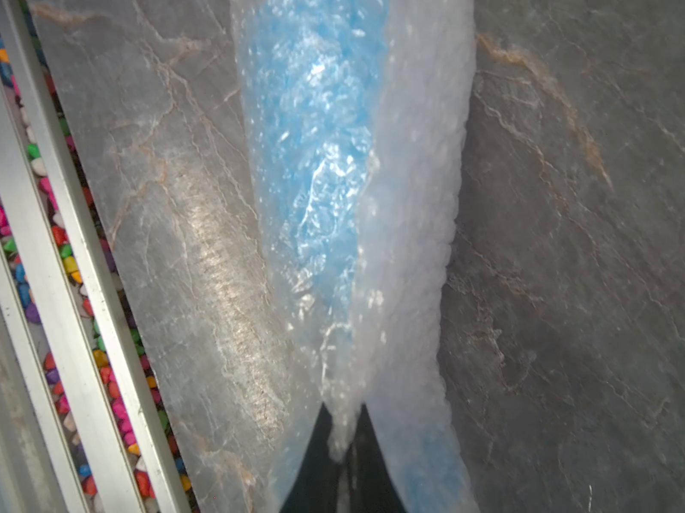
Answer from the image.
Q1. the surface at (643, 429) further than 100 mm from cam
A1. yes

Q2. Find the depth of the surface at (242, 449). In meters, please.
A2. 0.171

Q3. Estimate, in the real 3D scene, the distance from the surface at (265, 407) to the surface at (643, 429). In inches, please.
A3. 9.1

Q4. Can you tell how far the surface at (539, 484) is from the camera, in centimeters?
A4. 17.9

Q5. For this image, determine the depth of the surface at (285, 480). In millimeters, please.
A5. 170

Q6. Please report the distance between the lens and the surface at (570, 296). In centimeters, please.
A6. 18.2

